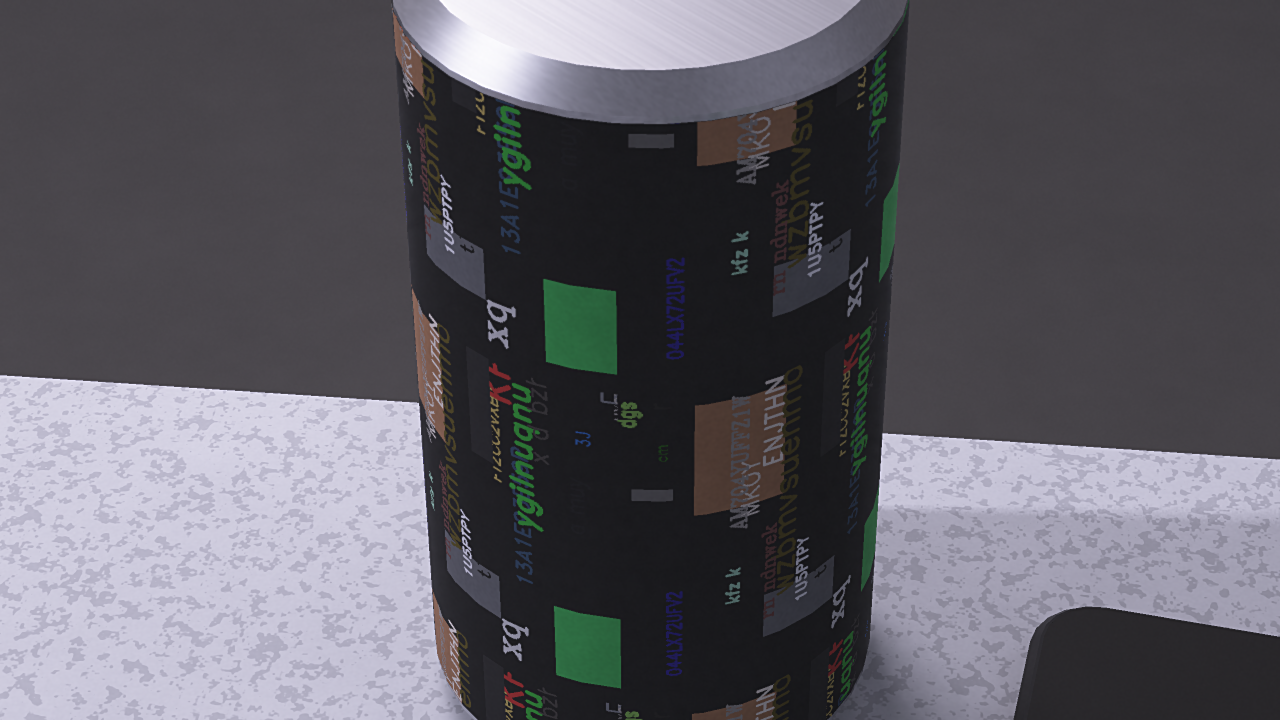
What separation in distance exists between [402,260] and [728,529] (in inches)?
46.65

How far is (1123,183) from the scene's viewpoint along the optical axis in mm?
1603

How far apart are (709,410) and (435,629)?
3.10 inches

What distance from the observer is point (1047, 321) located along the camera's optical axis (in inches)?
59.13

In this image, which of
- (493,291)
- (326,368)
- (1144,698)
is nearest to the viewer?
(493,291)

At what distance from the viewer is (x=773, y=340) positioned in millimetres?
358

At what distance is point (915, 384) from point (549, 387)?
3.641ft

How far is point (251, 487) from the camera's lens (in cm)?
46.1

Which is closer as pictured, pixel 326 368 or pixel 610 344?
pixel 610 344

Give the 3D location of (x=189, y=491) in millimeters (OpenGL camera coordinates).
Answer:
(-74, -22, -460)

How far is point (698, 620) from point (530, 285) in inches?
2.32

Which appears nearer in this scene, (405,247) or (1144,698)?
(1144,698)

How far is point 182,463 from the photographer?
466 mm

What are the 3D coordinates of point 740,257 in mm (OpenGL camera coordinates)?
(12, 13, -347)

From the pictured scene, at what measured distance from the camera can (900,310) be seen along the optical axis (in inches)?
59.46

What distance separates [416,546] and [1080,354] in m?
1.065

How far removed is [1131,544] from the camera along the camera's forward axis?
1.472ft

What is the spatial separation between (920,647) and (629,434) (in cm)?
8.8

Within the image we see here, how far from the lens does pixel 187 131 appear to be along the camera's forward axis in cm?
165.1

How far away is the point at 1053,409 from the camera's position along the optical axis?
1443 millimetres

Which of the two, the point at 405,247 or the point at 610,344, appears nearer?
the point at 610,344

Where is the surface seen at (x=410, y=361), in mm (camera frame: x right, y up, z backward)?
(-121, -1, -1478)

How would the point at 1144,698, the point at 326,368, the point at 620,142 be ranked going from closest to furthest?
the point at 620,142
the point at 1144,698
the point at 326,368
